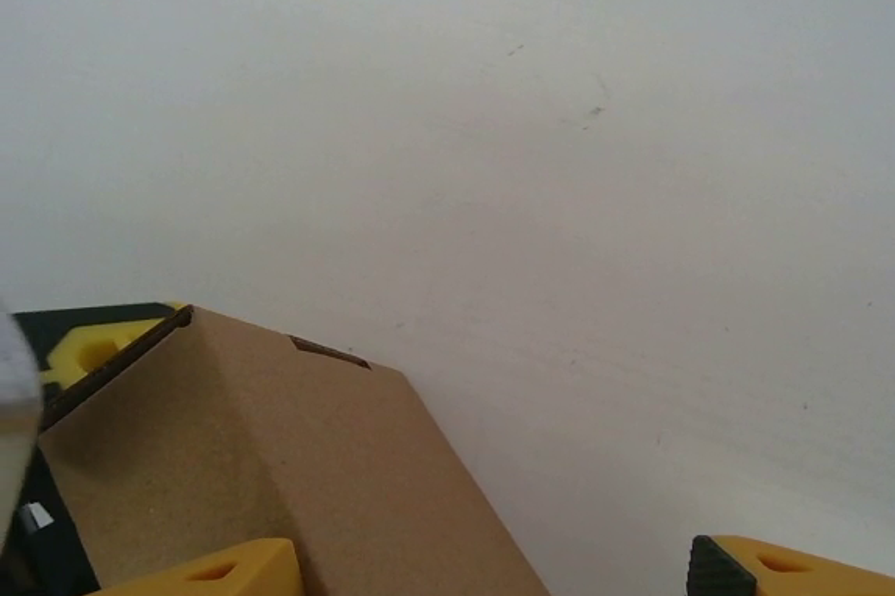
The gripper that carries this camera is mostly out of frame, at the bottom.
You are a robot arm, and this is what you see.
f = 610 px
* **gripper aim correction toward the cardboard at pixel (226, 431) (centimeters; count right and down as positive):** (-4.8, -1.4)
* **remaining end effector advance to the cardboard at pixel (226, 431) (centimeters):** 1.7
